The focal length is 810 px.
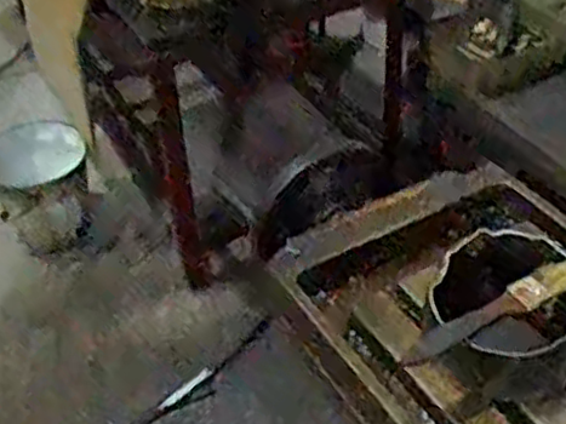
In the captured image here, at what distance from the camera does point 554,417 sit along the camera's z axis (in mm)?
545

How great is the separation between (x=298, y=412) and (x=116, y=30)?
350mm

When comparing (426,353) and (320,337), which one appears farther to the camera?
(320,337)

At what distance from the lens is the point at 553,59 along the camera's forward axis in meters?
1.698

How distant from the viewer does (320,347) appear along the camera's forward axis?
598 mm

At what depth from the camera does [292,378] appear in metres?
0.599

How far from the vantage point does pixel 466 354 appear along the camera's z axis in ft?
1.786

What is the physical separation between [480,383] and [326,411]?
0.124m

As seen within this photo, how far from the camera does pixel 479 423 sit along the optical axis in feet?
1.780

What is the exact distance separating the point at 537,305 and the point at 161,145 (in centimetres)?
27.6

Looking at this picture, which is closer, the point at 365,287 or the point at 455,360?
the point at 455,360

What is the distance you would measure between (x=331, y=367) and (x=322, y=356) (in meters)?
0.011

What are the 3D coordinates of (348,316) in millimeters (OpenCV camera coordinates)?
(51, 82, 639)

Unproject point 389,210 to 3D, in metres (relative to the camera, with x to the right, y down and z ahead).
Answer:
(0.096, -0.002, 0.734)

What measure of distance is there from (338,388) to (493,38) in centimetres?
124.8

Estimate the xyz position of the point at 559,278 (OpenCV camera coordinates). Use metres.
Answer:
(0.186, 0.044, 0.552)

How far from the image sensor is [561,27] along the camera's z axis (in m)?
1.744

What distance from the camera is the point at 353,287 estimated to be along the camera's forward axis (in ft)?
2.141

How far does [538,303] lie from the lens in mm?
551

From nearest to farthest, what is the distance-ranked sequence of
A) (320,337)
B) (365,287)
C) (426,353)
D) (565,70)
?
(426,353) < (320,337) < (365,287) < (565,70)

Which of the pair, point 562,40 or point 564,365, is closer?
point 564,365

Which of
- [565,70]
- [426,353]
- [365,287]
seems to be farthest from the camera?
[565,70]
